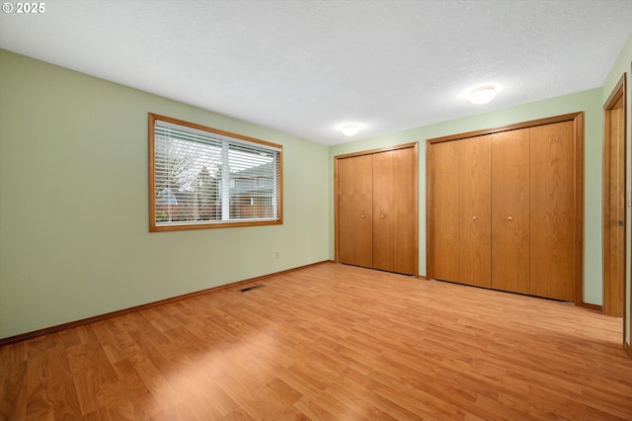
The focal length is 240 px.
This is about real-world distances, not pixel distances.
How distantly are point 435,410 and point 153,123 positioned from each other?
12.3 feet

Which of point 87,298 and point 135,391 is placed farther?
point 87,298

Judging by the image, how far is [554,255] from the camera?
9.85ft

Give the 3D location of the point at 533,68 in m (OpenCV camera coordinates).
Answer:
(2.15, -1.40, 2.36)

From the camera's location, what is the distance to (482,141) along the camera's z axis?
349cm

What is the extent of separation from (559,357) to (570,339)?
43 centimetres

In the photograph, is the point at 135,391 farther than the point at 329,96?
No

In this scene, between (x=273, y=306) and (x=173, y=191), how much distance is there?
6.32ft

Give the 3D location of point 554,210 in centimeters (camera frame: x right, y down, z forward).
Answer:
(300, 1, 300)

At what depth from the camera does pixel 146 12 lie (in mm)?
1663

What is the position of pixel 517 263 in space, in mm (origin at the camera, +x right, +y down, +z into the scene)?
(2723, 712, 3221)

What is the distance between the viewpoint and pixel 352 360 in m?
1.82

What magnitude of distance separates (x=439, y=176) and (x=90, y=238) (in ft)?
15.2

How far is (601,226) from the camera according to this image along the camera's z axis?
2.68 metres

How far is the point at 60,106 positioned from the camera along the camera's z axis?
231cm

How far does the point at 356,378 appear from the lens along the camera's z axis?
5.32ft

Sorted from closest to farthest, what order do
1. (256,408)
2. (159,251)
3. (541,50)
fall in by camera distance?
(256,408), (541,50), (159,251)

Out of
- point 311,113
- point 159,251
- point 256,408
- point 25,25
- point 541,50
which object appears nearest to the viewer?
point 256,408

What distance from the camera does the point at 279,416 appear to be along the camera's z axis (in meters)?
1.32

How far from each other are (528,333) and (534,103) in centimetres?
284

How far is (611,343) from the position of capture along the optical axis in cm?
202

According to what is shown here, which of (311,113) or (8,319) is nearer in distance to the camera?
(8,319)

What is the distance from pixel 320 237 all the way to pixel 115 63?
404 cm
